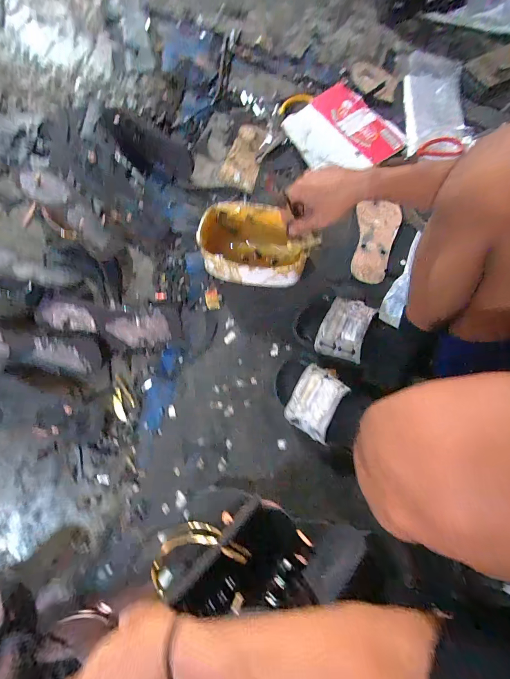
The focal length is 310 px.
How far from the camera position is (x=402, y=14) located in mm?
827

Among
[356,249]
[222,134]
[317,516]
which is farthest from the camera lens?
[222,134]

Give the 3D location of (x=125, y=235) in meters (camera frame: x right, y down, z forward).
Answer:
(-0.265, -0.213, 0.631)

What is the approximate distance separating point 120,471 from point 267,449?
0.27 meters

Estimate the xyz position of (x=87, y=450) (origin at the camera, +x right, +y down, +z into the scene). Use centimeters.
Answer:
(-30.5, 20.2, 56.0)

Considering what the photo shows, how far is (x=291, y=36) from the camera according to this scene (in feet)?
2.52

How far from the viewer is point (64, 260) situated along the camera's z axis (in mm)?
608

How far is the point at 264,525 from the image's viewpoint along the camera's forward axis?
0.50 m

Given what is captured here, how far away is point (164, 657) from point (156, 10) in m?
1.41

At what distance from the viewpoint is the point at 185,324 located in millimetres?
596

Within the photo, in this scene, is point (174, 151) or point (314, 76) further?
point (314, 76)

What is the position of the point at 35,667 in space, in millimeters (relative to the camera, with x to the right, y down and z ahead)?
(-310, 464, 434)

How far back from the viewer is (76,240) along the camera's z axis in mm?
622

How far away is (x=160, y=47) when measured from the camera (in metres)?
0.75

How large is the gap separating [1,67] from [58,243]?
47.1 centimetres

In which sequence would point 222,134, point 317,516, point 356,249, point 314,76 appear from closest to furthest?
point 317,516
point 356,249
point 222,134
point 314,76

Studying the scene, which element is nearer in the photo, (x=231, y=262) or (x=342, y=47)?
(x=231, y=262)

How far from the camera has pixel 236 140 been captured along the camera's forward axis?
67.9cm

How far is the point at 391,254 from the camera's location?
60.9 cm

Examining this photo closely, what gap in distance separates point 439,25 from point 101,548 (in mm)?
1426

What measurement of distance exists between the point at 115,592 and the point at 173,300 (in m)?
0.50

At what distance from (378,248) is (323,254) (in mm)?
109

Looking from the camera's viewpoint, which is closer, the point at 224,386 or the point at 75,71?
the point at 224,386
